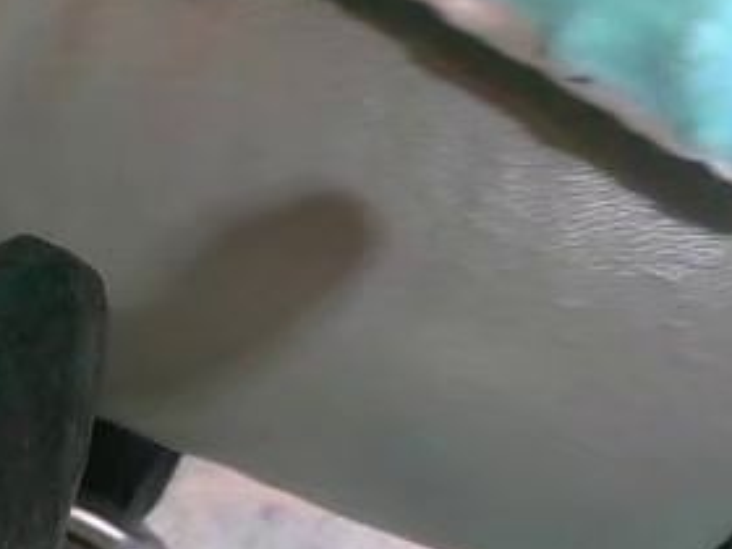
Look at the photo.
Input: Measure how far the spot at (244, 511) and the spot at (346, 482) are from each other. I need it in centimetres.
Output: Around 42.1 centimetres, point to point.
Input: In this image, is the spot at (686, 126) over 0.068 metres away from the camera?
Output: Yes.
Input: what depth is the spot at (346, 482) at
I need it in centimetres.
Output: 26.0 centimetres or so.
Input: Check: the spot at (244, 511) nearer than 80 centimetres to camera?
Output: Yes.
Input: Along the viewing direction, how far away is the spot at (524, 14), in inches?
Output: Roughly 6.4 inches from the viewpoint.
